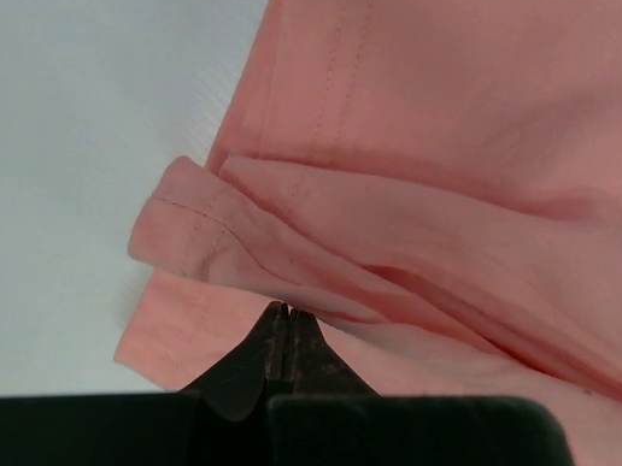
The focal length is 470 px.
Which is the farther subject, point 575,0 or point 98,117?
point 98,117

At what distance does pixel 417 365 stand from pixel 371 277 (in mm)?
33

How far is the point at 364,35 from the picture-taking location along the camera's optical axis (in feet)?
0.446

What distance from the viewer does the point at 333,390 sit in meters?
0.079

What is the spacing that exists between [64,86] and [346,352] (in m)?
0.136

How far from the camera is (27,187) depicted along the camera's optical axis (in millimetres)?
188

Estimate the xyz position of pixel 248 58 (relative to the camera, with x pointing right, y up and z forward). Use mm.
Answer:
(-19, 53, 147)

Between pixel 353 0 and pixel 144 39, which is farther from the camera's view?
pixel 144 39

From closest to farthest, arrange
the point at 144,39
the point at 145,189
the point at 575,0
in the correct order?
1. the point at 575,0
2. the point at 144,39
3. the point at 145,189

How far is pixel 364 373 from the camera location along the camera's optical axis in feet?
0.544

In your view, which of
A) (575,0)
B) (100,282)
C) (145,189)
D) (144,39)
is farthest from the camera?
(100,282)

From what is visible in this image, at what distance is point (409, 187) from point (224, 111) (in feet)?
0.212

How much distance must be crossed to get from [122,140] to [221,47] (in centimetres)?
5.1

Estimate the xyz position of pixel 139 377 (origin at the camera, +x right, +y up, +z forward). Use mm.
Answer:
(-79, -67, 212)

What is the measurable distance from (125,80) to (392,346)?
0.124 meters

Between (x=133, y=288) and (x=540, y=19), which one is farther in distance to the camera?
(x=133, y=288)

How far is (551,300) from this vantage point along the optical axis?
137 millimetres

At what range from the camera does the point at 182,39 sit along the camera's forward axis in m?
0.151

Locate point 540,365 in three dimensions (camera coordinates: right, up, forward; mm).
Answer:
(74, -43, 148)

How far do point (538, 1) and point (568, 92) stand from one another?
2.4cm

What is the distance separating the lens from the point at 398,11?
0.132 meters

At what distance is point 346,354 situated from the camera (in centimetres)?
16.4

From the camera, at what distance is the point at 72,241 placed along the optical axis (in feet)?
0.632
